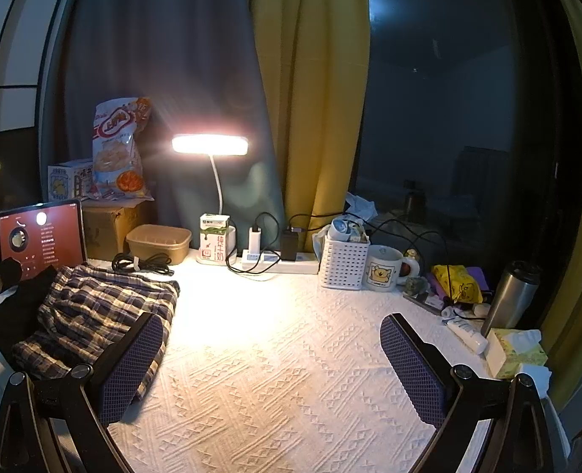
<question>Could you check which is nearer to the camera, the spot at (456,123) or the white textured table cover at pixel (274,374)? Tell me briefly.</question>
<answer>I'd say the white textured table cover at pixel (274,374).</answer>
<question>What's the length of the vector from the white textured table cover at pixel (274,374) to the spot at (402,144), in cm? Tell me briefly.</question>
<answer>I get 62.4 cm.</answer>
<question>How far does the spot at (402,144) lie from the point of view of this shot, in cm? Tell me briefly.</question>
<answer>Looks like 63.2 cm.</answer>
